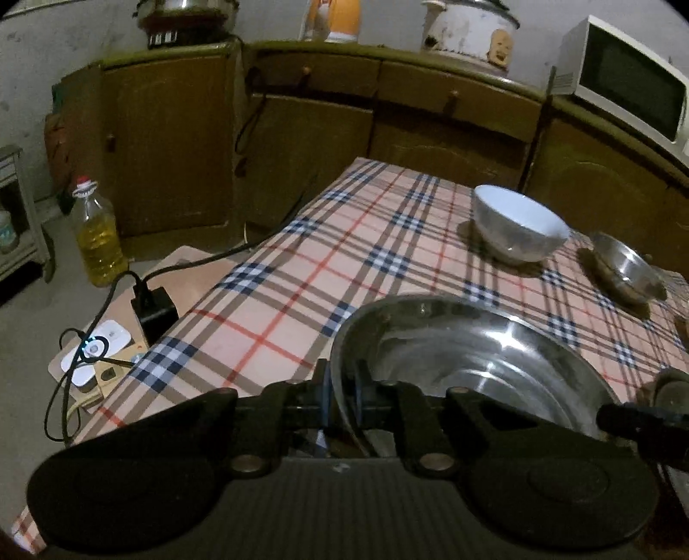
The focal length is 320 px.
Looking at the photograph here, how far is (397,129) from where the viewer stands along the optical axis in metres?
0.67

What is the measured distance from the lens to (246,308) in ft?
0.72

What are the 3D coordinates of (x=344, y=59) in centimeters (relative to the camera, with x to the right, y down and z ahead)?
(0.2, -54.2, 59.8)

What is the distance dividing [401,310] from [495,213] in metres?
0.17

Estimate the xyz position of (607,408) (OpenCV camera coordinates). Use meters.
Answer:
(0.168, 0.072, 0.144)

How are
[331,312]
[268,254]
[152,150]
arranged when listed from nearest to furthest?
[331,312], [268,254], [152,150]

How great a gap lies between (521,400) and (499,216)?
194mm

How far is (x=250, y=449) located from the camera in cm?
6.4

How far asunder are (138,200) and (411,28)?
1.09m

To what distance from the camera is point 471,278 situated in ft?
1.03

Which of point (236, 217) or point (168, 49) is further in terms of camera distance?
point (236, 217)

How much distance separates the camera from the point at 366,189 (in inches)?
17.10

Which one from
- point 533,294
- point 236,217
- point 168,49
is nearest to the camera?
point 533,294

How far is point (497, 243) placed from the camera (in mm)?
320

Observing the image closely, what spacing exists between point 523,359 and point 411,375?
8.7cm

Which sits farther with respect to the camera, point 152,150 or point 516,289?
point 152,150

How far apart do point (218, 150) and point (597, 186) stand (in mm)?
993

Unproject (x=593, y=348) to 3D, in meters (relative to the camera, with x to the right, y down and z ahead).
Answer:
(0.258, 0.056, 0.255)

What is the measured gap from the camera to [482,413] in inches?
3.27

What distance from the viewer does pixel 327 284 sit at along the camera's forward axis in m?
0.26

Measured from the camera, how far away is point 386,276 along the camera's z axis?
0.29 meters

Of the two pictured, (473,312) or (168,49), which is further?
(168,49)

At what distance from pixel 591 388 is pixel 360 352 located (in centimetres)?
16.2
